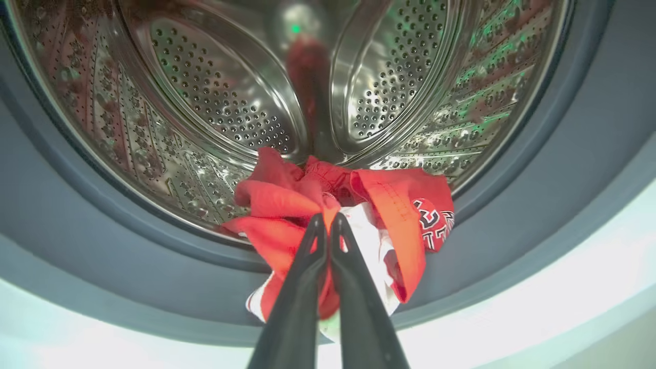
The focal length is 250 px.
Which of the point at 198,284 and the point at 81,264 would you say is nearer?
the point at 81,264

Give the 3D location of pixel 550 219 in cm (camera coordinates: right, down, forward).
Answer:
(11.5, 2.1, 12.4)

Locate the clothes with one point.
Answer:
(280, 200)

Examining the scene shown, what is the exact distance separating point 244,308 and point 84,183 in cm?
13.4

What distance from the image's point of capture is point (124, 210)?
0.560ft

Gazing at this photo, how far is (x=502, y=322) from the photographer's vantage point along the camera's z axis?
0.525 feet

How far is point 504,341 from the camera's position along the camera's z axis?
0.175m

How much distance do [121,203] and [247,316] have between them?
12.0 cm

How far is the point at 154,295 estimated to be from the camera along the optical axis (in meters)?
0.155

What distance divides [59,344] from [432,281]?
0.746ft

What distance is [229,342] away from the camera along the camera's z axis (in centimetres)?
16.4

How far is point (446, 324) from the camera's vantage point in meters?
0.164

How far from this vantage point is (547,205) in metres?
0.128

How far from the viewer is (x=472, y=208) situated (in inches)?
6.82

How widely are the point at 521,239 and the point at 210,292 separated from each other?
0.202 meters

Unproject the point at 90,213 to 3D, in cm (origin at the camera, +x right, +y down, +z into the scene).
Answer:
(-15.0, 2.3, 15.1)
